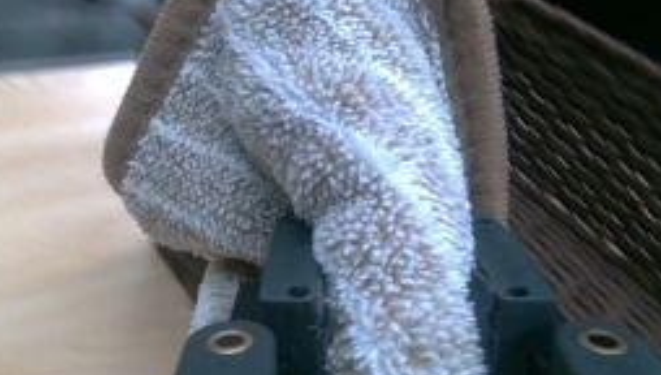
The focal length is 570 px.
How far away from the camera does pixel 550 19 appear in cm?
35.8

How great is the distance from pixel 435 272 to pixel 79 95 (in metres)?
0.368

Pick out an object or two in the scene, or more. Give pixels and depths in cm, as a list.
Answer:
- basket [657, 170]: 33.2 cm
- towel [347, 144]: 8.9 cm

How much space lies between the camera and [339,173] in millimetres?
88

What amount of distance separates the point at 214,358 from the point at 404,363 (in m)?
0.025

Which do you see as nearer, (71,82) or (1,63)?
(71,82)

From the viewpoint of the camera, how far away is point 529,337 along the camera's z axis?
7.7 centimetres

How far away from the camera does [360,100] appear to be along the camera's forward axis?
93 millimetres

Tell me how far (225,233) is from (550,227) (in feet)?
1.024

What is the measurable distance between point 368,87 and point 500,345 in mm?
45

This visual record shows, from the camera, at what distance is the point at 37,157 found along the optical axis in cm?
32.8

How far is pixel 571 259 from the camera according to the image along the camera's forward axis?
0.350m

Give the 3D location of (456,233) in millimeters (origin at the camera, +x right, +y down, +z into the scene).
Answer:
(19, 7, 87)

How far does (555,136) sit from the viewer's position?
37.3cm

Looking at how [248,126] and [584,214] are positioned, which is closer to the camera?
[248,126]

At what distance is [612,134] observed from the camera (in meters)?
0.347

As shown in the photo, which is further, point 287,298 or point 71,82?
point 71,82

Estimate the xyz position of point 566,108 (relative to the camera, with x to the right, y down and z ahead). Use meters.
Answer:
(0.150, -0.050, 0.364)
